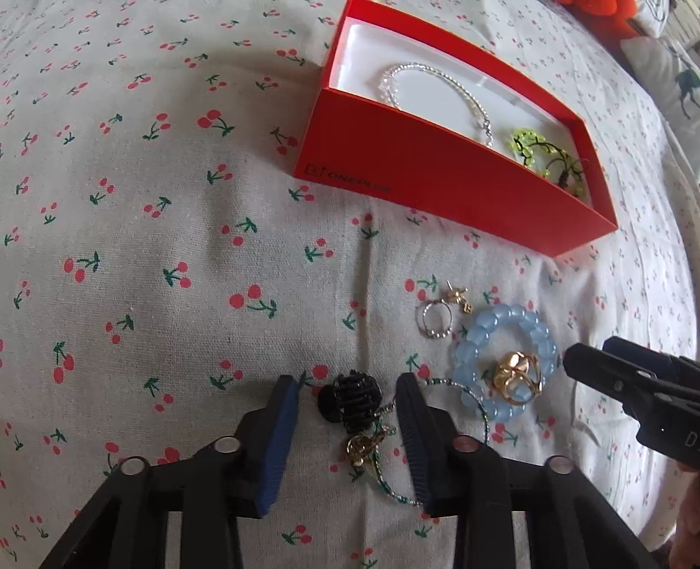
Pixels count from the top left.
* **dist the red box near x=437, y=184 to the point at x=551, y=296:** 11cm
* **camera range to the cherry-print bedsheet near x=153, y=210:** 12cm
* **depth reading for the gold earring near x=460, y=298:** 16cm
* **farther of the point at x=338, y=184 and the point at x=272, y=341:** the point at x=338, y=184
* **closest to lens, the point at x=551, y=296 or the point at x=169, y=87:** the point at x=169, y=87
